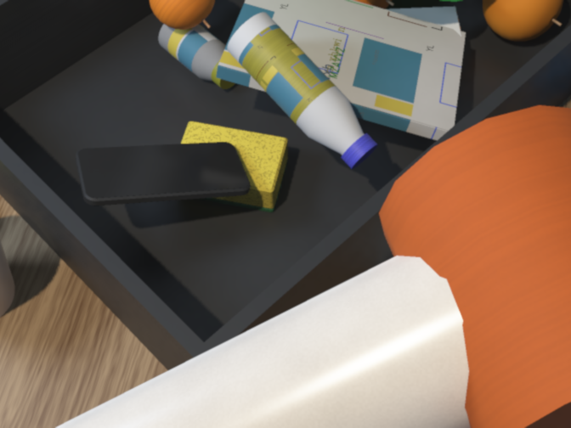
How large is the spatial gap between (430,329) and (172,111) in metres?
0.659

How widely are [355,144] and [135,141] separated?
0.798 feet

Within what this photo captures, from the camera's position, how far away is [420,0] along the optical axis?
0.923m

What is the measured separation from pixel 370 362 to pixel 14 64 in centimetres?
69.0

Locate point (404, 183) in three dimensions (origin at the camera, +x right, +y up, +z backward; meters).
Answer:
(0.034, 0.008, -0.235)

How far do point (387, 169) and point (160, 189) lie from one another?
0.747 ft

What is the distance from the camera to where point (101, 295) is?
28.33 inches

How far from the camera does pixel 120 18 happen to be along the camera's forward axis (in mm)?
885

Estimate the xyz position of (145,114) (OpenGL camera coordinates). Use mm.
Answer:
(-140, 100, -843)

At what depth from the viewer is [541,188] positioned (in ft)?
0.700

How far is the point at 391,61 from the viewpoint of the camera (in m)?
0.781

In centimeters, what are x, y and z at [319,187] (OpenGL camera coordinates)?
(3.2, 2.5, -79.5)

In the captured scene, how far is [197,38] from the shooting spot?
839 millimetres

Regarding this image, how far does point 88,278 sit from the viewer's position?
711 millimetres

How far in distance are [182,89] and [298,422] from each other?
67.2 cm

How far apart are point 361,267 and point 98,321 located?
232 mm

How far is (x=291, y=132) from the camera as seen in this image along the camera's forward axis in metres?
0.829

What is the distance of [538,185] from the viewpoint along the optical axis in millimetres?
214
